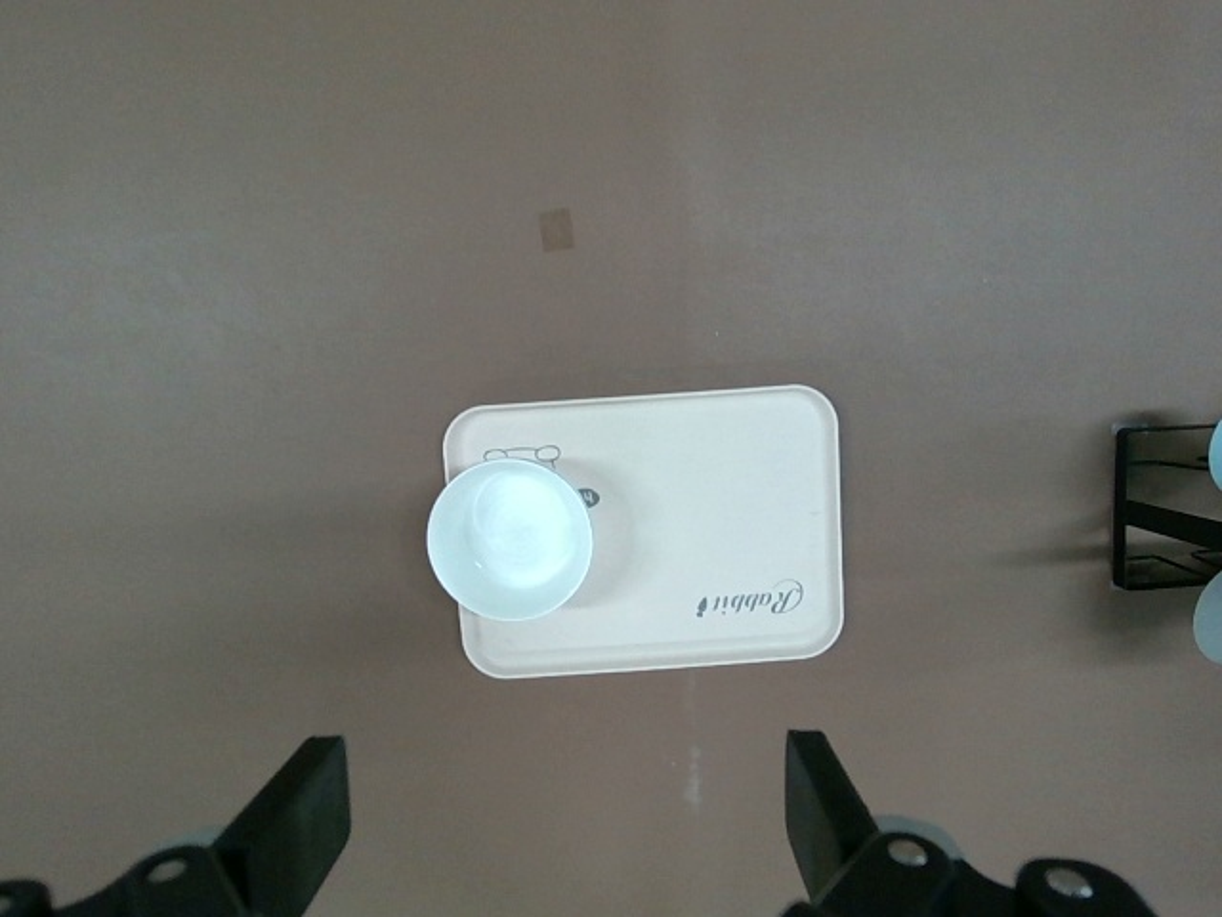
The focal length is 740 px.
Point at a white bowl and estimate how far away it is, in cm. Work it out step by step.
Location: (510, 535)
Edges: (428, 539), (590, 539)
Size in pixels = 590 - 428 = 162 px
Actual size ≈ 11.8 cm
Distance = focal length · actual size / size in pixels = 740 · 11.8 / 162 = 53.9 cm
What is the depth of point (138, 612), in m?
0.597
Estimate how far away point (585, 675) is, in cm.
60.4
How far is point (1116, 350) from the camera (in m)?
0.572
